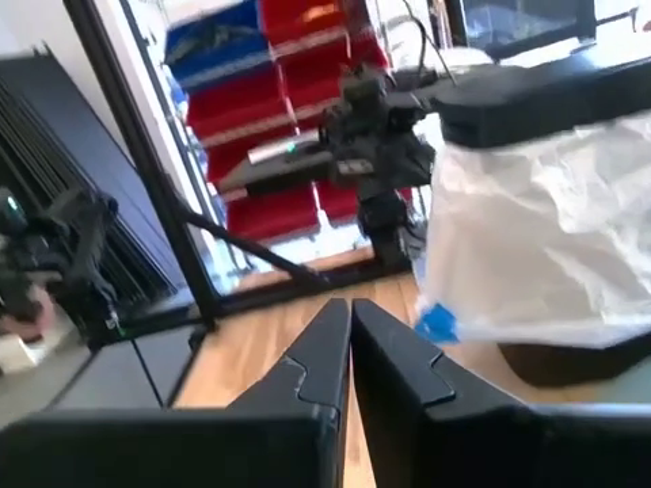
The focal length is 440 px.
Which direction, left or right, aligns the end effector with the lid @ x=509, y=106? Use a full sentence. To line up with the lid @ x=509, y=106, the gripper must shift right.
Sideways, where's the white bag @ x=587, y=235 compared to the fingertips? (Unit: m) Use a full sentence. The lateral shift required before the jaws line up with the white bag @ x=587, y=235 is 0.202 m right.
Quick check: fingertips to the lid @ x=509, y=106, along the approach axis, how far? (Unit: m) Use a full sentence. The forward offset of the lid @ x=509, y=106 from the gripper's fingertips along the gripper's pointing direction is 0.262 m.
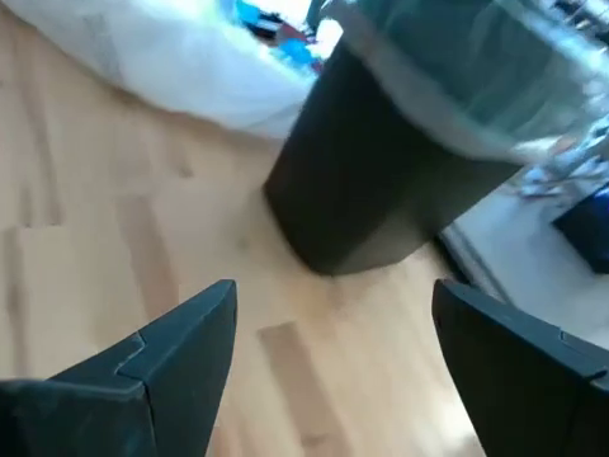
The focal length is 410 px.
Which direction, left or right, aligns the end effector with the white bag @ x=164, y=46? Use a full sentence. To line up with the white bag @ x=164, y=46, the gripper must shift left.
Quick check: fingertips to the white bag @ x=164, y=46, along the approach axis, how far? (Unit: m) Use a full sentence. The forward offset of the white bag @ x=164, y=46 from the gripper's fingertips along the gripper's pointing direction is 0.391 m.
